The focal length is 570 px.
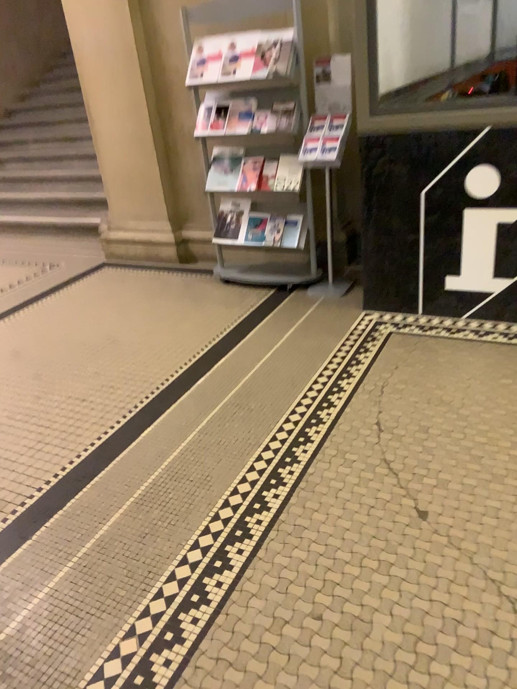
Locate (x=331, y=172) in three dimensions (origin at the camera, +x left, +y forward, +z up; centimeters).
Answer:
(-45, 349, 101)

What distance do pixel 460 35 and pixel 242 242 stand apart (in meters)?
2.42

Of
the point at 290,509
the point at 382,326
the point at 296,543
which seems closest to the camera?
the point at 296,543

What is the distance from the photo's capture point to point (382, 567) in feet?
5.11

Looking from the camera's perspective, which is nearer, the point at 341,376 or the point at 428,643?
the point at 428,643

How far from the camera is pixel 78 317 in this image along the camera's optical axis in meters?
3.46

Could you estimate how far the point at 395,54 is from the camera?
122 inches

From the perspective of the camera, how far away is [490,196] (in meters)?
2.60

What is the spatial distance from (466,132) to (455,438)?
1.38 m

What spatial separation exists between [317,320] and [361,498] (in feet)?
4.57

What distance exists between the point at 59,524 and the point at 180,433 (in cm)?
58

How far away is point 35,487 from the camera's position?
2027mm

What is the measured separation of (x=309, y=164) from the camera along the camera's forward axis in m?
3.12

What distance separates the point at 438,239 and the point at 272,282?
117 centimetres

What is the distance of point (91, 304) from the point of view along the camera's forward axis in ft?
12.0

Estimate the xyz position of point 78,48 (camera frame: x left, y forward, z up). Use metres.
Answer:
(1.23, 3.91, 1.98)

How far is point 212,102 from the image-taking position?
10.8 ft

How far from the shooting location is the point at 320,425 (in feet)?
7.21

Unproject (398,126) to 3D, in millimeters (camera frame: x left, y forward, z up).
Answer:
(-645, 2602, 962)

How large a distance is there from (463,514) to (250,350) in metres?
1.39

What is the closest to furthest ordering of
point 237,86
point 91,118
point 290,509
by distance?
point 290,509
point 237,86
point 91,118

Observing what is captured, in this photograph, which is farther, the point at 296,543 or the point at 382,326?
the point at 382,326

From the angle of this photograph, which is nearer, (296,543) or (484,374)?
(296,543)
